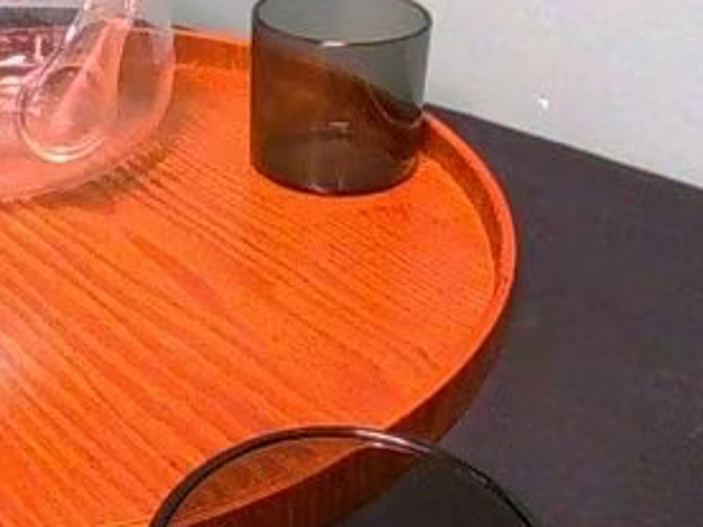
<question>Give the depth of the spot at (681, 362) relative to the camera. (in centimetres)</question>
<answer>30.3 centimetres</answer>
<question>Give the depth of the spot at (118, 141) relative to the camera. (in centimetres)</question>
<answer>35.3 centimetres</answer>
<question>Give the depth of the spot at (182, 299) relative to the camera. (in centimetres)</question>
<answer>31.0 centimetres</answer>
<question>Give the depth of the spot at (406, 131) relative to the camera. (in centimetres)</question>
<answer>37.3 centimetres</answer>
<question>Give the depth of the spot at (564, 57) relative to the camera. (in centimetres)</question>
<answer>43.6 centimetres</answer>
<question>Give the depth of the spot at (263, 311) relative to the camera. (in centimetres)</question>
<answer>30.7 centimetres</answer>
